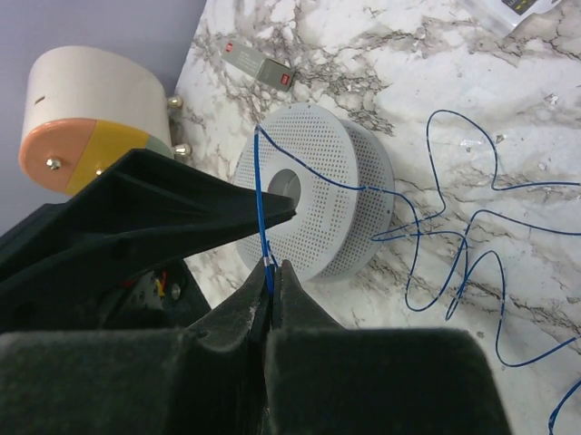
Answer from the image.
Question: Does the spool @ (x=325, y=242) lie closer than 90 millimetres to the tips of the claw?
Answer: no

